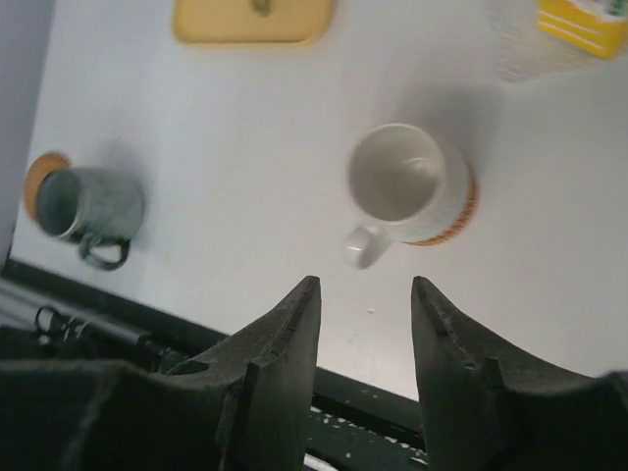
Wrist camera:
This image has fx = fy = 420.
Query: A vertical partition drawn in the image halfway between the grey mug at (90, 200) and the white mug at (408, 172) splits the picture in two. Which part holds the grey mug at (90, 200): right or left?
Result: Left.
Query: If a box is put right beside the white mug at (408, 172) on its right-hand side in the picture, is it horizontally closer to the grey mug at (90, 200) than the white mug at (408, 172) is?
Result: No.
